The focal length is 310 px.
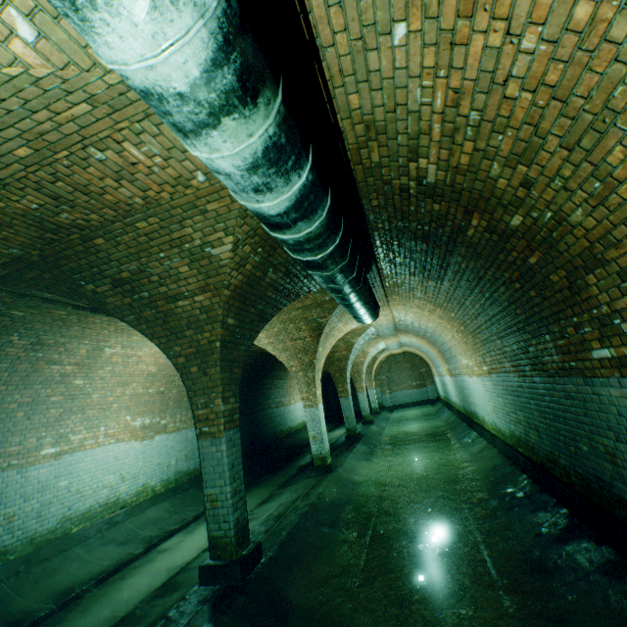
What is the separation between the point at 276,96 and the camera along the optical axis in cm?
154

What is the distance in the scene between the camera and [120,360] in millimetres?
8070

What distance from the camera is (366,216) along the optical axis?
4312mm

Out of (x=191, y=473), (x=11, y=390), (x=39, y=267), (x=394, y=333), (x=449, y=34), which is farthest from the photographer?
(x=394, y=333)

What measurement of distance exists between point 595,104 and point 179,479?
12.1 m

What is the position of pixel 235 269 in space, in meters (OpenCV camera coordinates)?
(-1.05, -0.59, 4.23)

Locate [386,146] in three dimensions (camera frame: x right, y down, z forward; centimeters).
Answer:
(69, -158, 297)

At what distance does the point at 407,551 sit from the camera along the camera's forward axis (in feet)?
16.4

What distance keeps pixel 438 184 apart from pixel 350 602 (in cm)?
502

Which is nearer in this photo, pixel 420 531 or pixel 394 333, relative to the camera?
pixel 420 531

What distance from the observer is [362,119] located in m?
2.69

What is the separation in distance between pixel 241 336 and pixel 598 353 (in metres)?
4.46

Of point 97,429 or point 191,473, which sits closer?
point 97,429

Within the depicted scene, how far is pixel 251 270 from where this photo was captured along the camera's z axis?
450cm

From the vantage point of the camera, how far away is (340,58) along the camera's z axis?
7.15ft

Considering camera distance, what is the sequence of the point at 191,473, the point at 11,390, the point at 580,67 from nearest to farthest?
the point at 580,67 < the point at 11,390 < the point at 191,473

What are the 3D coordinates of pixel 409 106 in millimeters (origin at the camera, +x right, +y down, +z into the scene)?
(762, -1636, 2475)

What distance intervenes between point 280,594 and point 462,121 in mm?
5547

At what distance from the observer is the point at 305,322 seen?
28.5ft

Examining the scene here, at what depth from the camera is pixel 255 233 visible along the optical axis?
3.96m

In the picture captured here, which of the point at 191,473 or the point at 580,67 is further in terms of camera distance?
the point at 191,473

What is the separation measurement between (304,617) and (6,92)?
215 inches

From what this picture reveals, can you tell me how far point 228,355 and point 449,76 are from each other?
4216 mm
